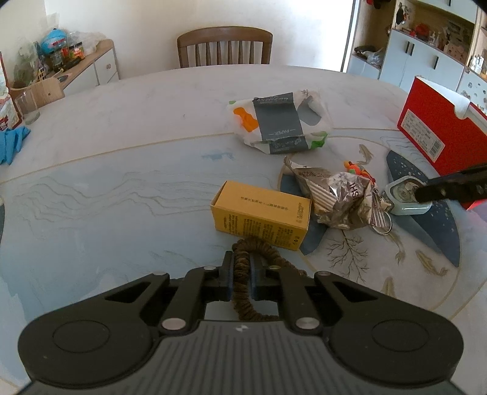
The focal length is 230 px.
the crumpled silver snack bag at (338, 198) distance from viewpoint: 16 cm
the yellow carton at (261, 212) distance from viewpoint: 16 cm
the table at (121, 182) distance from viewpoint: 22 cm
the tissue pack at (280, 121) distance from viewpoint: 23 cm
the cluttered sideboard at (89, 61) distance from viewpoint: 57 cm
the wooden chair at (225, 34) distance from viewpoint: 84 cm
